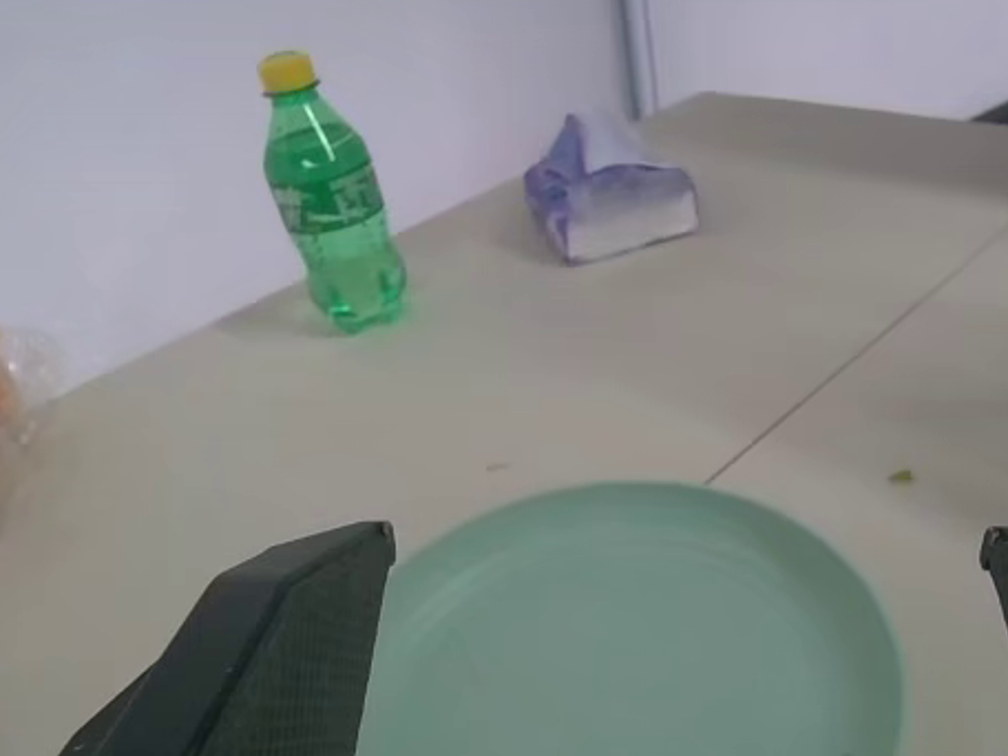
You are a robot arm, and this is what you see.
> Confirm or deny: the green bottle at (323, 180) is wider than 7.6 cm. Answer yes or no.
No.
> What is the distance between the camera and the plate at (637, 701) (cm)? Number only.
30
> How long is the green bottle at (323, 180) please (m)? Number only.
0.16
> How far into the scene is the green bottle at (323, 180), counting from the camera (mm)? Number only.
504
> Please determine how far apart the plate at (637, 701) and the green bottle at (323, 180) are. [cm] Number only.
37
